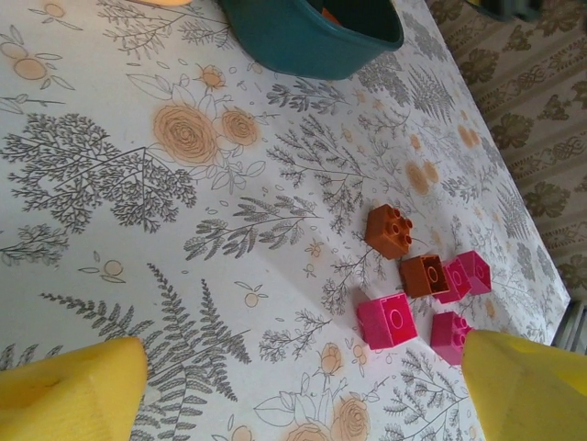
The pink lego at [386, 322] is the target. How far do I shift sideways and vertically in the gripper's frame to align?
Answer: Right 2.2 inches and down 3.4 inches.
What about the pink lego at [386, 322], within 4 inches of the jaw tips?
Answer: No.
